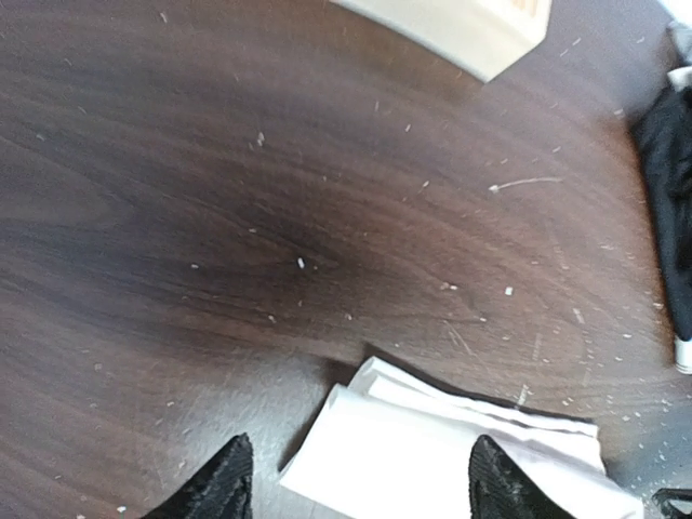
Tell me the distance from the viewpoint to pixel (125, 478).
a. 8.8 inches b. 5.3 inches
b. 5.3 inches
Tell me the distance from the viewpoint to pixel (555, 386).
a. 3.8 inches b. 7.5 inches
b. 7.5 inches
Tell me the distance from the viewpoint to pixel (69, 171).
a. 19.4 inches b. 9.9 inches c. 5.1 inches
c. 5.1 inches
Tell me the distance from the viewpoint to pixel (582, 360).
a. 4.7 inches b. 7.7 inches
b. 7.7 inches
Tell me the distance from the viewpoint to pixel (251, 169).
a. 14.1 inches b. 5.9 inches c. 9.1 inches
b. 5.9 inches
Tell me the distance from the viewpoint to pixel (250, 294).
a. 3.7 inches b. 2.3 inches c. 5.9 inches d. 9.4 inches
c. 5.9 inches
